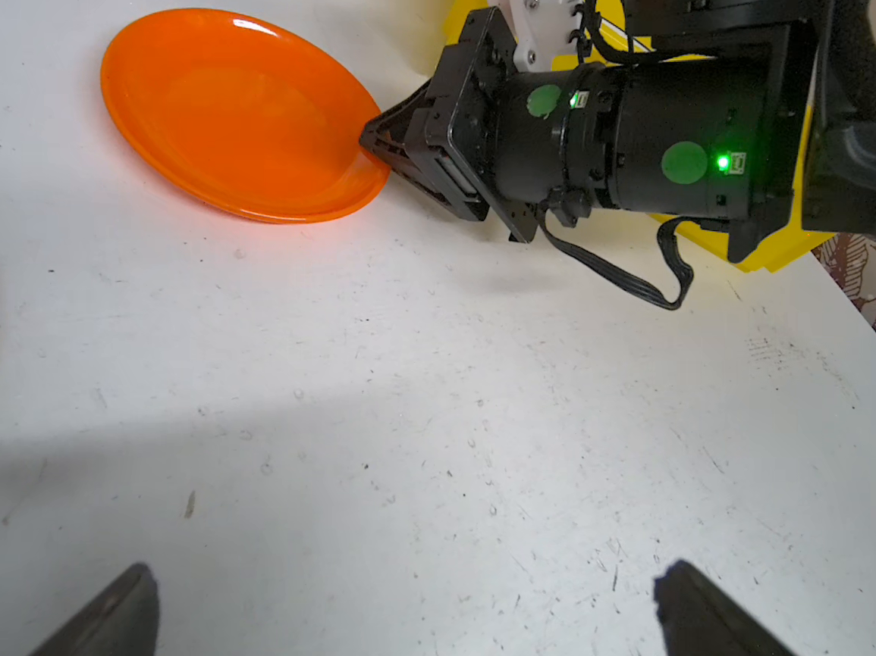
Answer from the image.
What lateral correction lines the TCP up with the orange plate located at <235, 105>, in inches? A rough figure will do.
left by 4 inches
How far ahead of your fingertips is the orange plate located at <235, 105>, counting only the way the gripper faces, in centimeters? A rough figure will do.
24 centimeters
